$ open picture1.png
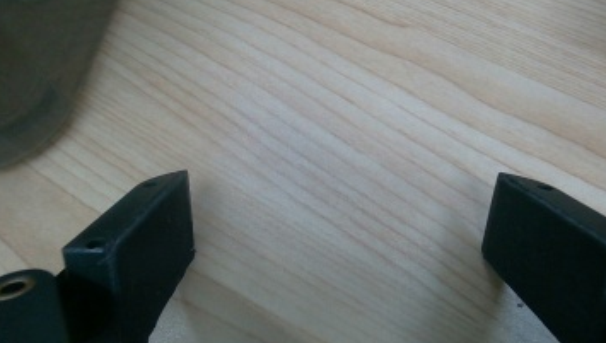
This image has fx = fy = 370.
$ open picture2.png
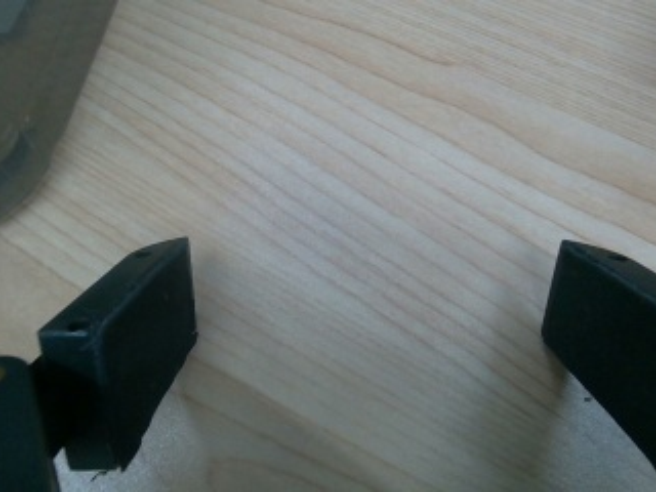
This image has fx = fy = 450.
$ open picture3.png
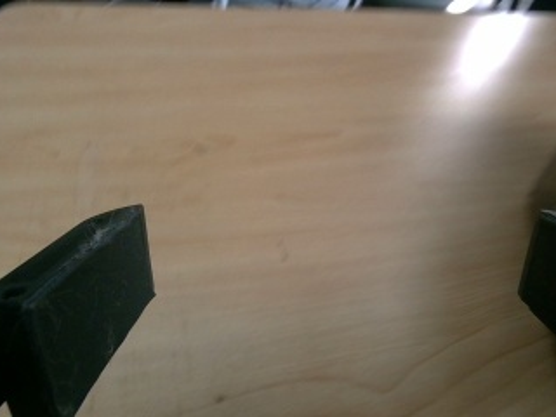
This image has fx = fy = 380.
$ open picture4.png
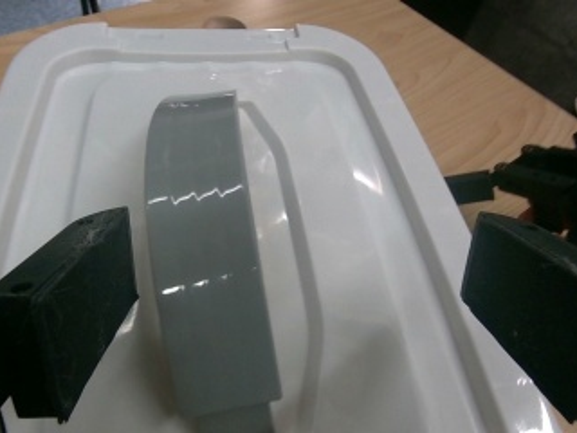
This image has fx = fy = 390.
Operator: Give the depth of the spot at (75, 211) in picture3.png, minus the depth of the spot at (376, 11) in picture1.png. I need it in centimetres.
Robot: 5.1 cm
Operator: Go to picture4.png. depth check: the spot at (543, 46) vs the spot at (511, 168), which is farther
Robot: the spot at (543, 46)
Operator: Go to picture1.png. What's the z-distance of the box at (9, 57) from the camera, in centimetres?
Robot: about 13.3 cm
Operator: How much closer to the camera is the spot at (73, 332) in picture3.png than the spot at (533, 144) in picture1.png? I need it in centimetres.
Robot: 5.2 cm
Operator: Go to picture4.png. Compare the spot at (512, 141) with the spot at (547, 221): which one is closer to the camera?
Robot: the spot at (547, 221)
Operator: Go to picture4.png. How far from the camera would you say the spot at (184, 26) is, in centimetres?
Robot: about 42.3 cm
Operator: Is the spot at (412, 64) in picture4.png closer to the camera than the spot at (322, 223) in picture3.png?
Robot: no
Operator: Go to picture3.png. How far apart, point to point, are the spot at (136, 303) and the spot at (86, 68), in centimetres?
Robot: about 25.1 cm
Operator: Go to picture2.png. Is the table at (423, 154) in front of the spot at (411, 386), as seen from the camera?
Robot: no
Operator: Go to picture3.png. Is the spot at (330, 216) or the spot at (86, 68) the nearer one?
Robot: the spot at (330, 216)
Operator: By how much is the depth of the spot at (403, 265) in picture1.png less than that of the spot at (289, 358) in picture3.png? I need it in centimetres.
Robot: 5.9 cm
